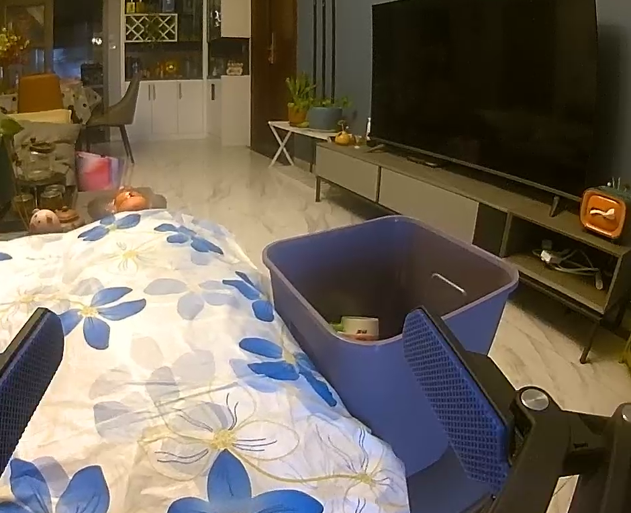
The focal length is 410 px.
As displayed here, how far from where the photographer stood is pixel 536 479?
58 millimetres

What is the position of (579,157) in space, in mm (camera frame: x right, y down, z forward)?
(1035, -325, 1331)

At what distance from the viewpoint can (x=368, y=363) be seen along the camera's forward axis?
31.0cm

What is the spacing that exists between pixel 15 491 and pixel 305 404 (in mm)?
203

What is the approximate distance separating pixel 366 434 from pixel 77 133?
7.342 ft

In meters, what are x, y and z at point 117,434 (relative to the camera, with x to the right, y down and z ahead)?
(-0.114, 0.114, 0.219)

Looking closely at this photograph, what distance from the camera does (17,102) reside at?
2427 millimetres

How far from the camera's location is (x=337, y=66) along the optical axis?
9.426ft

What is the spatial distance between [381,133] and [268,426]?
7.577 feet

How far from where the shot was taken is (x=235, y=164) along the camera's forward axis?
364.6 centimetres

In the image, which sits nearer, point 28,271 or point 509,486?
point 509,486

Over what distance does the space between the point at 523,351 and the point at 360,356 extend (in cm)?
118.7

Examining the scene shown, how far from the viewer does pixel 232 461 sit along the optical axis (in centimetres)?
23.2

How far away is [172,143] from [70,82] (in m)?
1.66

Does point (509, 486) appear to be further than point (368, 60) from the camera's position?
No

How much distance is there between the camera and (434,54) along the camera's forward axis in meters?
1.86

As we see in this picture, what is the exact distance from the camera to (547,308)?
1484 millimetres

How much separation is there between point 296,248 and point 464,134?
1624 mm

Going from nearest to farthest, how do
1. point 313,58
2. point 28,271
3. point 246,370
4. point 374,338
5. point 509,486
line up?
point 509,486 → point 246,370 → point 28,271 → point 374,338 → point 313,58

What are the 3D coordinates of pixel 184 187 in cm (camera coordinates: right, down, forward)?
(-95.2, -50.2, 289.4)

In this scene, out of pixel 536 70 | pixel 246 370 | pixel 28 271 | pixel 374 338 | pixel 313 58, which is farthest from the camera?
pixel 313 58

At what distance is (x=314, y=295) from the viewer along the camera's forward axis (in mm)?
536

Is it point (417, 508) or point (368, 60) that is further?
point (368, 60)
